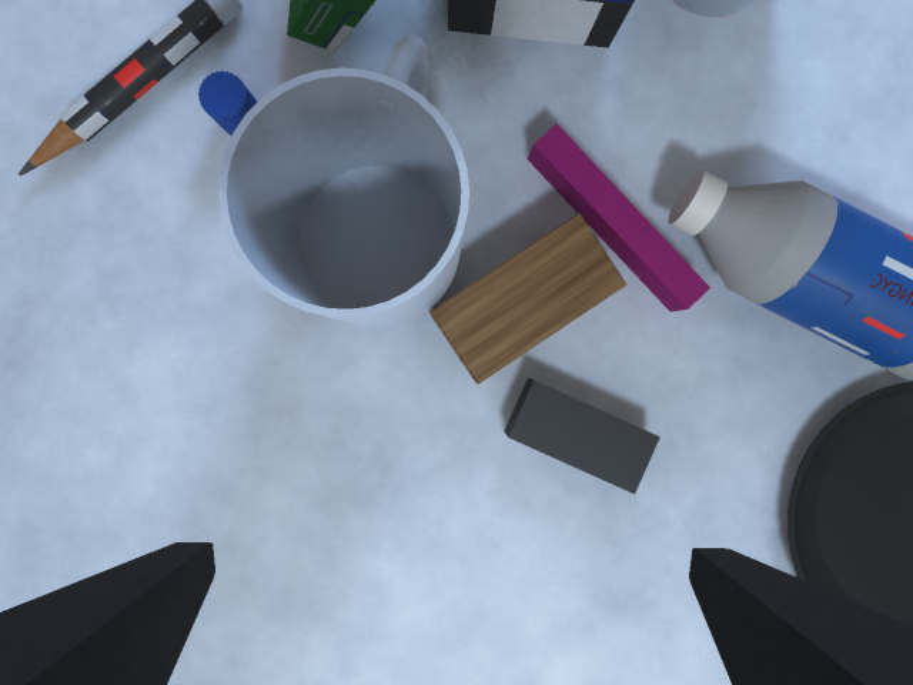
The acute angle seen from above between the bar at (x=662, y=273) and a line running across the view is 47 deg.
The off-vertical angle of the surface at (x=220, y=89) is 90 deg.
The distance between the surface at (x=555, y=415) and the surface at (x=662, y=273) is 9.3 cm.
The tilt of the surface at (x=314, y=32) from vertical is 0 deg.
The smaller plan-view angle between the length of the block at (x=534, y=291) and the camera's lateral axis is 34 deg.
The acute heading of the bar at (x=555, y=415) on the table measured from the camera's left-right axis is 24 deg.
